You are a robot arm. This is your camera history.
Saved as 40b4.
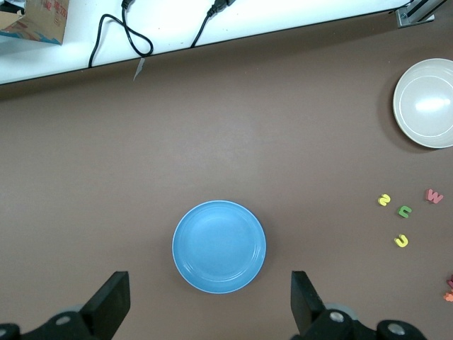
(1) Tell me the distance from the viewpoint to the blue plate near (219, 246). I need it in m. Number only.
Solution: 0.598
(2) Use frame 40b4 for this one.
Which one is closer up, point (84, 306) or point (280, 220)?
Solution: point (84, 306)
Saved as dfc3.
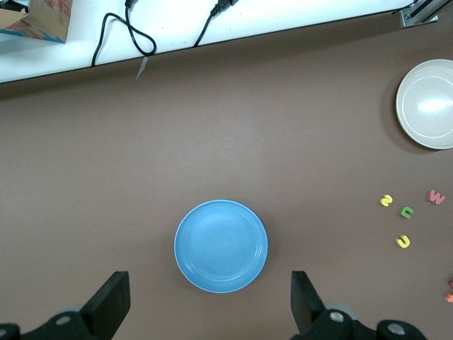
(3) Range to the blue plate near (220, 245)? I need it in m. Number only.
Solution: 0.598
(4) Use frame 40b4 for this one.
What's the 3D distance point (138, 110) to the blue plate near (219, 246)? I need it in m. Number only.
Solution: 0.347
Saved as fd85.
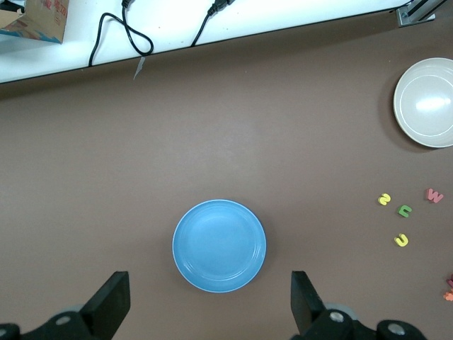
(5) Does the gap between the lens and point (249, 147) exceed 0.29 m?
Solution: Yes.
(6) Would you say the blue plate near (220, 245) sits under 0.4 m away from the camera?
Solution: No.
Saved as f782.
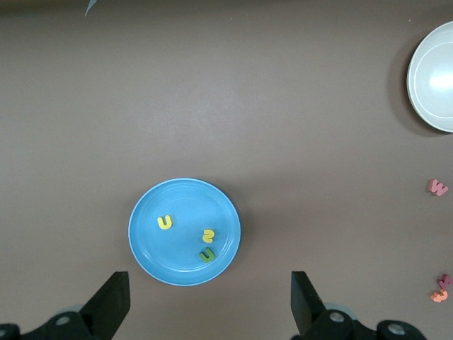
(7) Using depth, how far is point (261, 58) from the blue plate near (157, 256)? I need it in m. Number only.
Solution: 0.406
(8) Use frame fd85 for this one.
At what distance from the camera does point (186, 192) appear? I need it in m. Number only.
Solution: 0.604
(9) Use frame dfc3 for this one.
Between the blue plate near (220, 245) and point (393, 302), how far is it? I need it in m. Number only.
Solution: 0.409
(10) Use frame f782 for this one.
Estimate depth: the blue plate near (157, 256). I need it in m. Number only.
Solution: 0.505
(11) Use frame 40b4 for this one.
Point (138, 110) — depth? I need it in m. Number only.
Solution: 0.604
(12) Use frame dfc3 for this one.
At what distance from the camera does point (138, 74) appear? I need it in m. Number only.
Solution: 0.606
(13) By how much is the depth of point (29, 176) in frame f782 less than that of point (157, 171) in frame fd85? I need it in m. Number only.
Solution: 0.119
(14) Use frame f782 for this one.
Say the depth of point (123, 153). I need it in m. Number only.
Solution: 0.490
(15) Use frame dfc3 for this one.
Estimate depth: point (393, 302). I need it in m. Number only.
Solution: 0.609
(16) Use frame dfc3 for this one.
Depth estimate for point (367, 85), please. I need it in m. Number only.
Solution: 0.616
